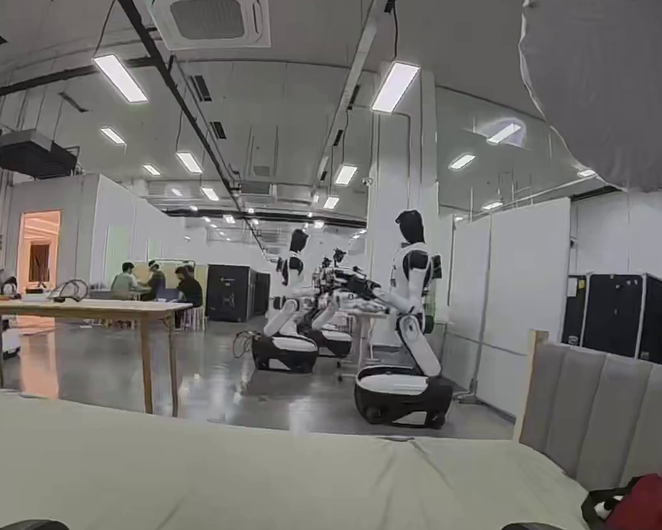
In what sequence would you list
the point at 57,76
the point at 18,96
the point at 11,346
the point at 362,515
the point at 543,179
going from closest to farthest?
the point at 362,515, the point at 11,346, the point at 57,76, the point at 18,96, the point at 543,179

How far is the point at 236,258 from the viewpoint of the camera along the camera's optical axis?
7917mm

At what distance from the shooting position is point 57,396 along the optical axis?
2.163m

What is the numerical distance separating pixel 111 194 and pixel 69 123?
90.09 inches

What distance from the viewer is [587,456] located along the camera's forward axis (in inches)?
27.26

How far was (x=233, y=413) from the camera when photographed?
232.9cm

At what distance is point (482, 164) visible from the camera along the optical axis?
8.164m

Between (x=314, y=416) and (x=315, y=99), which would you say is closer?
(x=314, y=416)

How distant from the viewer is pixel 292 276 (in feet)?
12.378

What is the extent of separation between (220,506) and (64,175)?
7.745 meters

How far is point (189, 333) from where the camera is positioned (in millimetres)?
5889

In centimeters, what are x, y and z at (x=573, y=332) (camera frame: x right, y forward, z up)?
(295.1, 380.0, -63.6)

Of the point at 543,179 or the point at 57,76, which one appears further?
the point at 543,179

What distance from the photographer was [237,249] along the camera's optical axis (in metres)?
7.996

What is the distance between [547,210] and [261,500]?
2.834 m

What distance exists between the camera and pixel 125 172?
7754 millimetres

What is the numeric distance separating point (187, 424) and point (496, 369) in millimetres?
2763

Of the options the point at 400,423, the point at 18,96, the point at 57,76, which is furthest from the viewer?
the point at 18,96

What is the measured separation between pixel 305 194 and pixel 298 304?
538.6 cm

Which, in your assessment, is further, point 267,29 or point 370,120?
point 370,120

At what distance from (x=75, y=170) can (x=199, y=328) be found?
4.217 metres

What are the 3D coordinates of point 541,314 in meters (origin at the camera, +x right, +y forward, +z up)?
(1.594, 2.488, -0.291)

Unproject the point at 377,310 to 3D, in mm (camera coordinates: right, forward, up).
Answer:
(489, 3784, -458)
